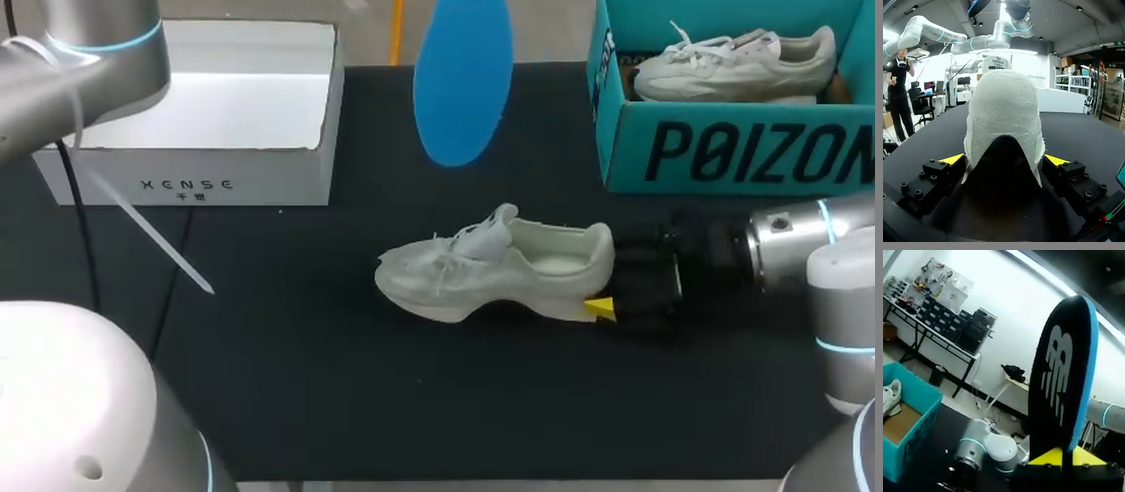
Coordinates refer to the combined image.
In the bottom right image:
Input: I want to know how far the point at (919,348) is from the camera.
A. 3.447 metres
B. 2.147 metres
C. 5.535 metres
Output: A.
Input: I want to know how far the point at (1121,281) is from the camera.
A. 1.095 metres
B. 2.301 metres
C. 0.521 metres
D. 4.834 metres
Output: B.
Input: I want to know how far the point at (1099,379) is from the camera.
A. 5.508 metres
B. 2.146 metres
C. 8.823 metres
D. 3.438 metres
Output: D.
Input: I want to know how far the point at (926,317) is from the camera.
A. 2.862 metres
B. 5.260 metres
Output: A.
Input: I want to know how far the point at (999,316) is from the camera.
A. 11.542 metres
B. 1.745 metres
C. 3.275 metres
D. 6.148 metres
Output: C.
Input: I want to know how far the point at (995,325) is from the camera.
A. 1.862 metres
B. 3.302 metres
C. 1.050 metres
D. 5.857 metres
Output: B.
